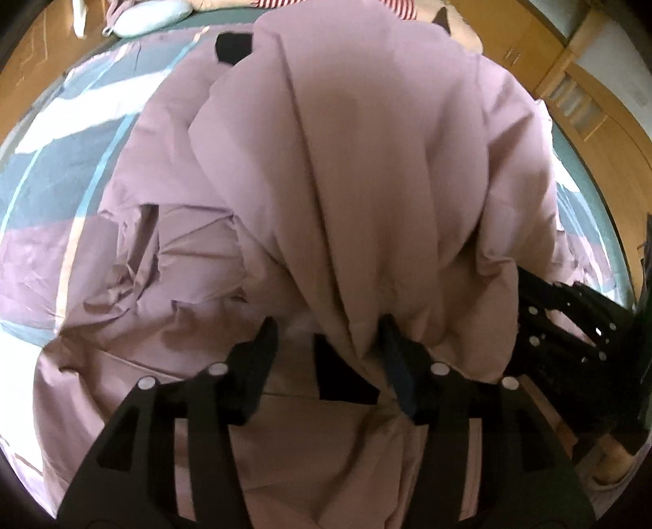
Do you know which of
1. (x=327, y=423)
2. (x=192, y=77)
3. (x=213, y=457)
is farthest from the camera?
(x=192, y=77)

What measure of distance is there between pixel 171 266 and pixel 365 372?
0.11 m

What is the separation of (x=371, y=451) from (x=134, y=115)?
15.54 inches

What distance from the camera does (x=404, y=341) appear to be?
9.1cm

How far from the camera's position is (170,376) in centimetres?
8.6

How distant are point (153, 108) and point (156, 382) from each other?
0.505 ft

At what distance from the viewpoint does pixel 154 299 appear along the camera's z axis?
0.10 m

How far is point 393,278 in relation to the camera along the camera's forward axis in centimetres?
10.5

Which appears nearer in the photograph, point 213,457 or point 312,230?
point 213,457

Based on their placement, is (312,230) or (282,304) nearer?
(312,230)

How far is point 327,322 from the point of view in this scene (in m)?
0.10

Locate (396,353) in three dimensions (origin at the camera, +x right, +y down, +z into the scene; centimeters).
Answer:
(2.6, 3.5, 8.7)

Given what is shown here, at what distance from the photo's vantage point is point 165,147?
0.351ft

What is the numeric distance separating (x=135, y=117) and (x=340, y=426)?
362 mm

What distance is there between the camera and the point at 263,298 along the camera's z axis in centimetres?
12.0

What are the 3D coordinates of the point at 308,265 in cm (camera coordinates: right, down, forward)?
(-0.7, 0.2, 9.7)

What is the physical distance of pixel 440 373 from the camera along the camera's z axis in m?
0.07

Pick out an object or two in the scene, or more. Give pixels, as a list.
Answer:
- pale blue pillow (147,16)
- large pink garment (359,171)
